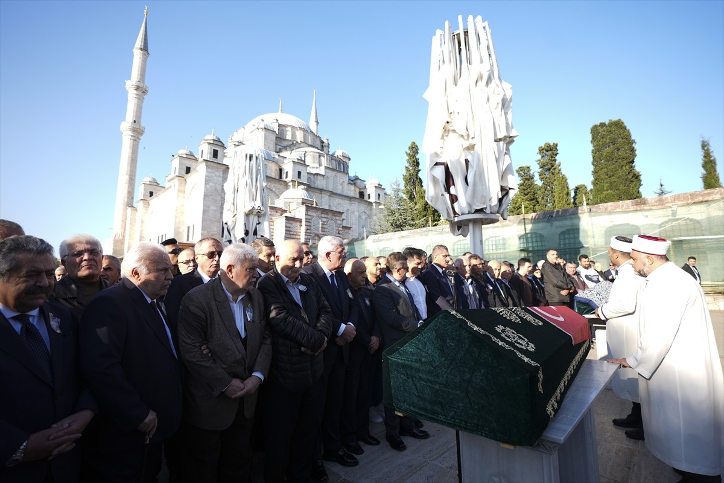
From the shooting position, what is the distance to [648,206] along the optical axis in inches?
356

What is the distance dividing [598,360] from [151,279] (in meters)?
3.36

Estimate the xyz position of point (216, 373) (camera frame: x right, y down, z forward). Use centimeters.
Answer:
(-94, 85, 232)

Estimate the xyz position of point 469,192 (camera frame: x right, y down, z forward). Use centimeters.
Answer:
(236, -107, 786)

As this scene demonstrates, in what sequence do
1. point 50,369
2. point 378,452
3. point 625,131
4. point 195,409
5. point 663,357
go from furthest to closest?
point 625,131, point 378,452, point 663,357, point 195,409, point 50,369

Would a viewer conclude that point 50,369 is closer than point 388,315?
Yes

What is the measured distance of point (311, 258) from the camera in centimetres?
596

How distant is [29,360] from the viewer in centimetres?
166

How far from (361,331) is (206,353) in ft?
5.72

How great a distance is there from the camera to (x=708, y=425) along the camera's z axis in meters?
2.70

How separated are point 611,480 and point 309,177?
142ft

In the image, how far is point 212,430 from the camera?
2395 millimetres

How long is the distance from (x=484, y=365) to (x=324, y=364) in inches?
77.8

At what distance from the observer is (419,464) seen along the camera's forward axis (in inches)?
124

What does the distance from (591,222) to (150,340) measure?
10193 millimetres

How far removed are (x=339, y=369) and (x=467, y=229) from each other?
5912mm

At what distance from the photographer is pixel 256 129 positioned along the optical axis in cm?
4378

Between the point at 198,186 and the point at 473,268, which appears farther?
the point at 198,186

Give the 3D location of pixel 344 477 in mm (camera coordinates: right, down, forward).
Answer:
(-143, 1961, 2973)

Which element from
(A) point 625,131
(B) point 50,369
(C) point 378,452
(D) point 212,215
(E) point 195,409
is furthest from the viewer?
(D) point 212,215

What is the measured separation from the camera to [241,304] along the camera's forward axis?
105 inches

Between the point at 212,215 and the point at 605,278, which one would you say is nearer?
the point at 605,278

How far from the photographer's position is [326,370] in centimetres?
331
